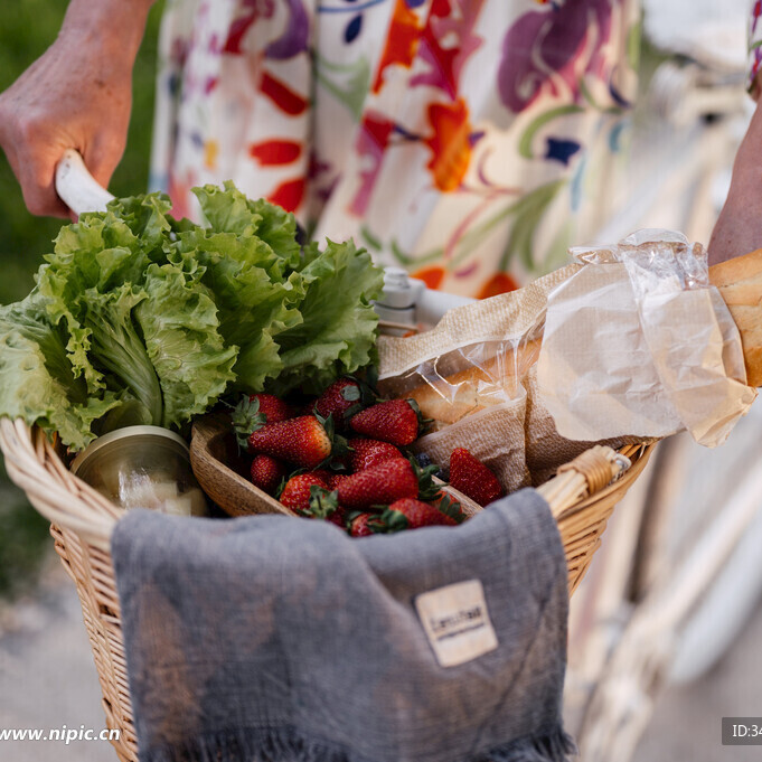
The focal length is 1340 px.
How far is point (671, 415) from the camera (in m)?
0.638
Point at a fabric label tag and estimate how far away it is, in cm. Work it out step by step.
Position in the image: (457, 622)
Opposite edges: (443, 586), (470, 660)
Span in the image = √((470 - 443)² + (660 - 586)²) = 79 px
Actual span ≈ 3.3 cm
Distance = focal length · actual span / span in the image = 1340 · 3.3 / 79 = 56.0 cm
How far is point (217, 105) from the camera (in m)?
0.874
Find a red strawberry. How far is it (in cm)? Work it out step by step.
Position in the image: (293, 441)
Opposite edges: (248, 439), (331, 443)
Span in the image = √((331 - 248)² + (443 - 439)²) = 83 px
Actual span ≈ 4.1 cm
Distance = focal length · actual span / span in the image = 1340 · 4.1 / 83 = 66.2 cm
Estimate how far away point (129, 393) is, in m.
0.685
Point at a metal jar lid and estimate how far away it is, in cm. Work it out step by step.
Position in the image: (125, 435)
Opposite edges: (72, 461), (177, 434)
Span in the image = √((177 - 72)² + (461 - 434)²) = 108 px
Actual span ≈ 5.2 cm
Distance = focal length · actual span / span in the image = 1340 · 5.2 / 108 = 64.5 cm
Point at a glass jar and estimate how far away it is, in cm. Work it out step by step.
Position in the image: (142, 470)
Opposite edges: (83, 450), (205, 495)
Span in the image = √((205 - 83)² + (495 - 450)²) = 130 px
Actual span ≈ 6.3 cm
Distance = focal length · actual span / span in the image = 1340 · 6.3 / 130 = 64.9 cm
